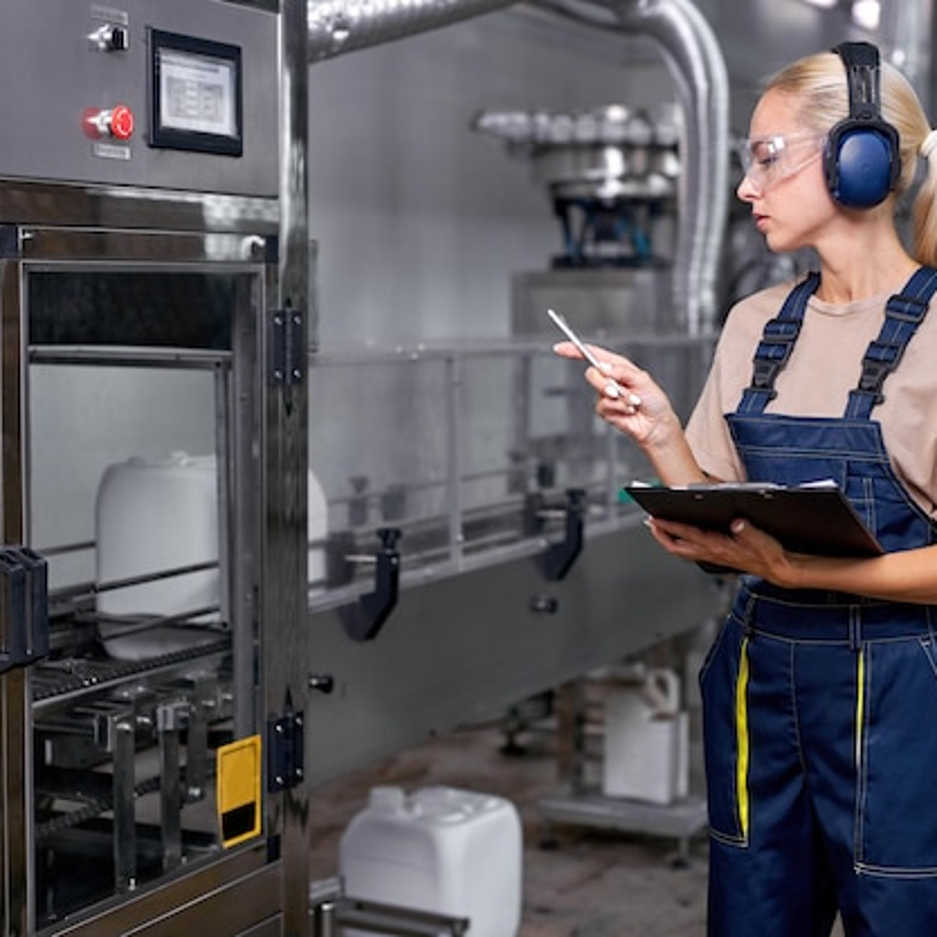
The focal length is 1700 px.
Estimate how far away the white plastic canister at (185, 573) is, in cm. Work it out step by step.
Opposite edges: (94, 554), (326, 554)
Real span: about 25.5 cm
Apparent span = 326 - 94 = 232 px
Distance from the camera = focal length * real span / apparent span = 1700 * 25.5 / 232 = 186.9 cm
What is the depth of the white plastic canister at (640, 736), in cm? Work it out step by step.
Opposite edges: (648, 668), (644, 802)
Real span: about 27.5 cm
Apparent span = sqrt((648 - 644)^2 + (802 - 668)^2) = 134 px
Distance from the camera = focal length * real span / apparent span = 1700 * 27.5 / 134 = 348.9 cm
